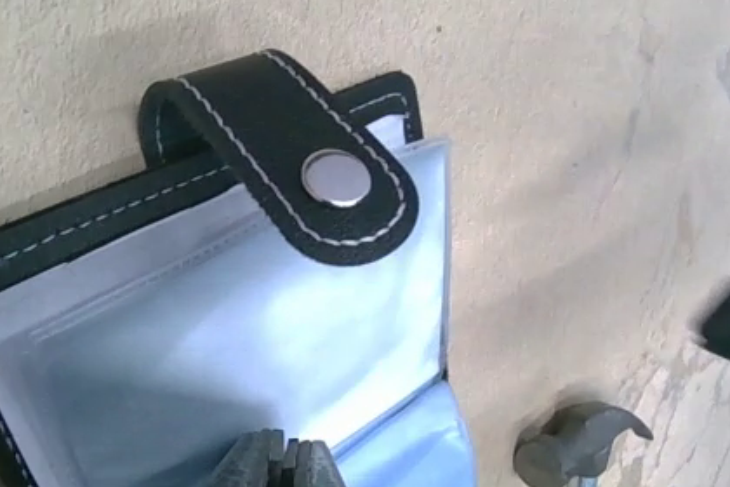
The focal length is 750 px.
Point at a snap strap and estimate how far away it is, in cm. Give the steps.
Position in the image: (249, 106)
Edges: (167, 80), (412, 222)
Apparent size = √((412 − 167)² + (222 − 80)²) = 283 px
Actual size ≈ 4.2 cm
Depth = focal length × actual size / apparent size = 750 × 4.2 / 283 = 11.1 cm
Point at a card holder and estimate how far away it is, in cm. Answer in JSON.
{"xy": [202, 306], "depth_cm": 13.1}
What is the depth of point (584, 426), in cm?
23.5
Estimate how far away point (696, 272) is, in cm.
30.6
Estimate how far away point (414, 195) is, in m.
0.103
